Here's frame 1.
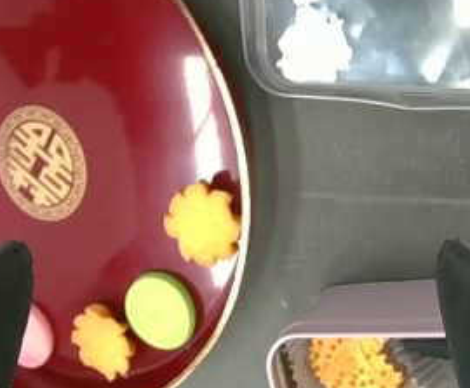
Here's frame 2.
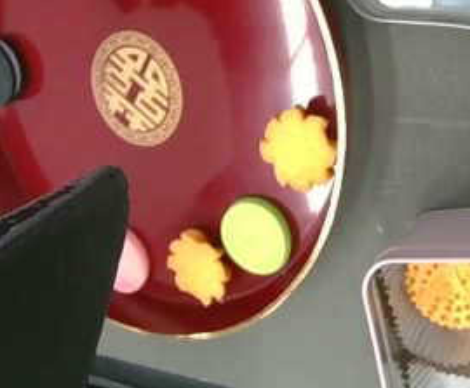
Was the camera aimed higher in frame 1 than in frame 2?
yes
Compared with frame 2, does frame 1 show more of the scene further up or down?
up
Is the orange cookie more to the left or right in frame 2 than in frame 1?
right
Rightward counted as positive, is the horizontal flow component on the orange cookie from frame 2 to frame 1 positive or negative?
negative
